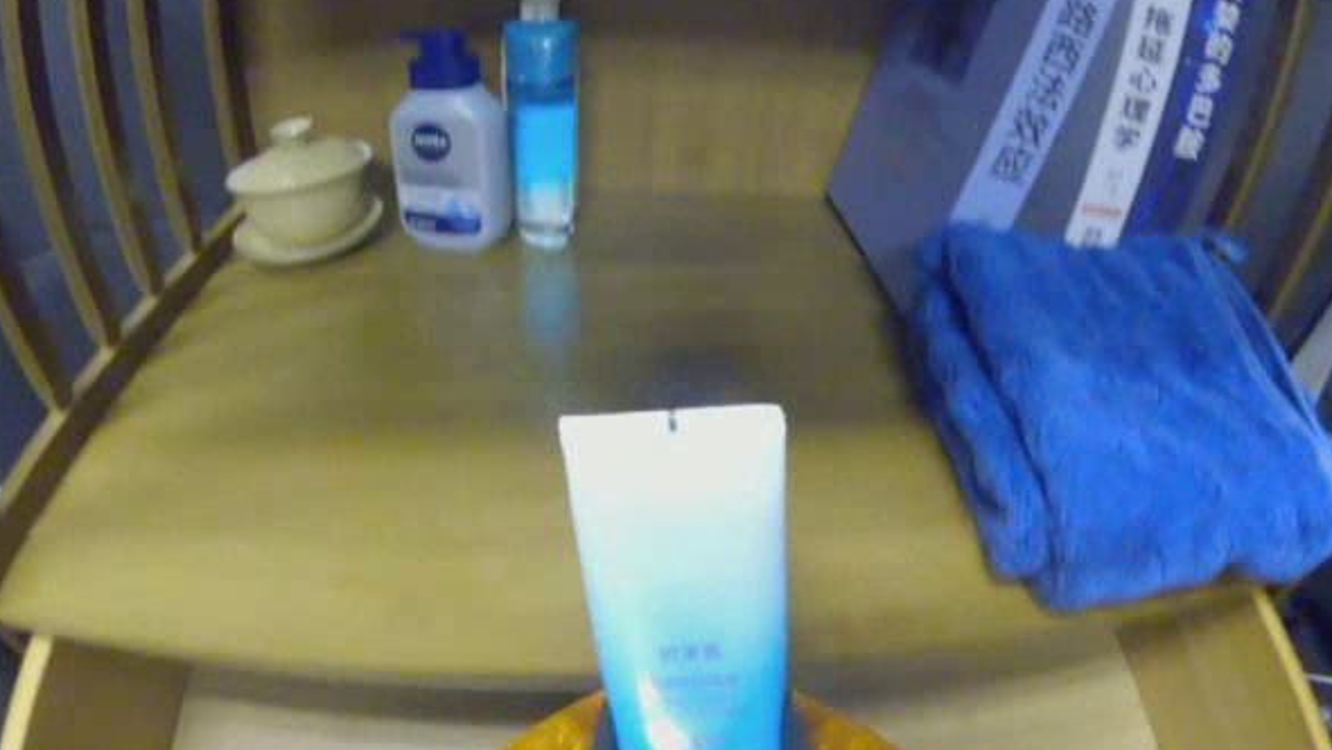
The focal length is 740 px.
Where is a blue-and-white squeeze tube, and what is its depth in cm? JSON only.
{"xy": [680, 649], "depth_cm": 10.8}
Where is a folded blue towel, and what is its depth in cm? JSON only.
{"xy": [1129, 414], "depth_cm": 22.1}
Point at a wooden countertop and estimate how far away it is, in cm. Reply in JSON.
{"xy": [375, 466], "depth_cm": 25.1}
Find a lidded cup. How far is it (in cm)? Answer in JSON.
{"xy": [299, 186], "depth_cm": 31.7}
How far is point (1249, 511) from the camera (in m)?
0.204
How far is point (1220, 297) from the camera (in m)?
0.269
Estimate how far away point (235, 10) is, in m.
0.304
